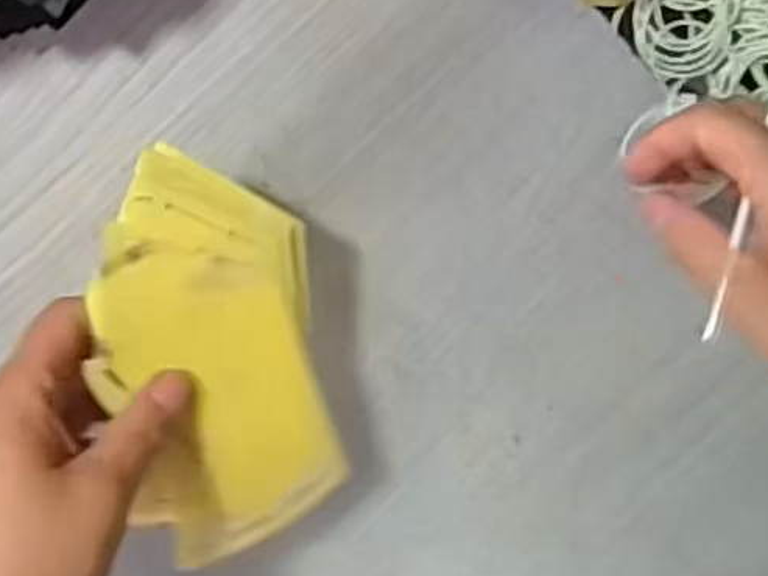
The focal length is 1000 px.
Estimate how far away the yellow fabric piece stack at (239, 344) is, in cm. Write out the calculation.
Opposite edges: (166, 145), (239, 554)
Actual span: about 16.6 cm
Span in the image = sqrt((239 - 166)^2 + (554 - 145)^2) = 415 px
Depth = focal length * actual span / span in the image = 1000 * 16.6 / 415 = 40.0 cm
